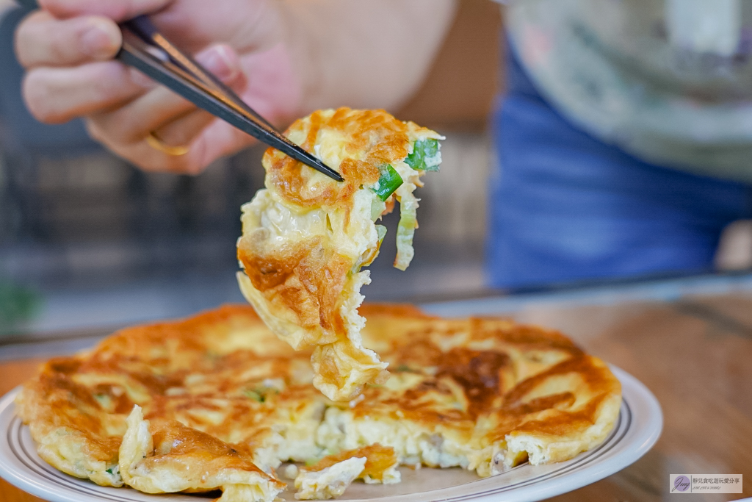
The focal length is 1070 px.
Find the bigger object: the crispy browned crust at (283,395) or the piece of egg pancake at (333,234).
the crispy browned crust
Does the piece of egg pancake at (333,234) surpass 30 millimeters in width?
yes
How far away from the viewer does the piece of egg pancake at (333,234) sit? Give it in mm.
328 millimeters
